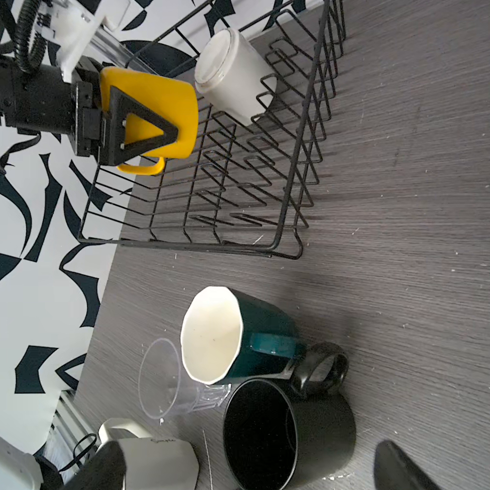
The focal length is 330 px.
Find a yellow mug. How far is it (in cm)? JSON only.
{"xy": [169, 96], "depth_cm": 35.0}
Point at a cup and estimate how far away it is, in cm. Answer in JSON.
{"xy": [240, 340], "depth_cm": 27.6}
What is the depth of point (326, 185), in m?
0.391
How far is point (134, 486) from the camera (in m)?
0.079
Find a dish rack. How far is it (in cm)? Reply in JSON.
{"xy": [227, 201], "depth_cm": 48.7}
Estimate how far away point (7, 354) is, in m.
0.646
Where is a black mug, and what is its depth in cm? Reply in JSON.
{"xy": [272, 415], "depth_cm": 32.2}
